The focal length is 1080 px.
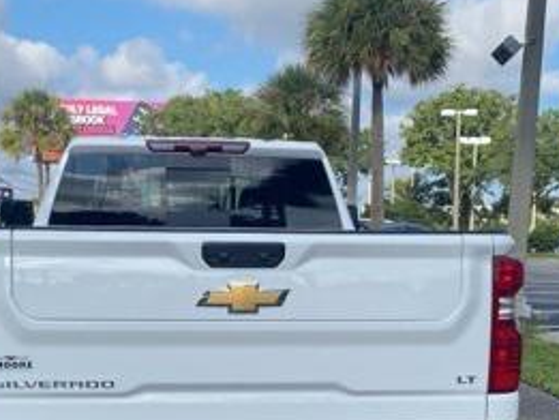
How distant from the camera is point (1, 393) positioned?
368cm

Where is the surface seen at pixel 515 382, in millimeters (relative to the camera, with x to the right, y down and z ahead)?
(872, 639, 4002)

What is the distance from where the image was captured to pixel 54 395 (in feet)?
12.2

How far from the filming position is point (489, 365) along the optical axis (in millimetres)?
3964

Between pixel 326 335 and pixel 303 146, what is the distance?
2433mm

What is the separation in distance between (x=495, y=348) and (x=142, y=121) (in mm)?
77340

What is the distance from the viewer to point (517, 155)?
14882mm

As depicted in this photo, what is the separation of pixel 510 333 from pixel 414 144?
69.1m

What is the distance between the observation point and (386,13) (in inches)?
1016

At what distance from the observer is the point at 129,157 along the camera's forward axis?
5.90m

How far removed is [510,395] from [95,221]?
269 cm

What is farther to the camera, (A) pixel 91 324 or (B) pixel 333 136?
(B) pixel 333 136

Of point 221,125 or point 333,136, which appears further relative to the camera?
point 221,125

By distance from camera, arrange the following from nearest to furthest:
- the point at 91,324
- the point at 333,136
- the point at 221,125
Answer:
the point at 91,324, the point at 333,136, the point at 221,125

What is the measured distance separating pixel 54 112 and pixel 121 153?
5472 centimetres

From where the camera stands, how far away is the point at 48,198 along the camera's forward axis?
589 centimetres

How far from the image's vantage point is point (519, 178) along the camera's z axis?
1517 cm

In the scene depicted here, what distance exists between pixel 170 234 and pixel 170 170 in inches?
86.8

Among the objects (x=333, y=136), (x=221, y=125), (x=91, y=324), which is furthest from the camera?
(x=221, y=125)

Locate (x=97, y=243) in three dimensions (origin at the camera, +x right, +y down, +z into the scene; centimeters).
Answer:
(-63, 11, 372)

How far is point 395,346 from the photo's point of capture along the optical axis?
390 centimetres

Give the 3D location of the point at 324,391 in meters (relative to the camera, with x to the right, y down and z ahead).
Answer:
(0.16, 0.65, 3.85)
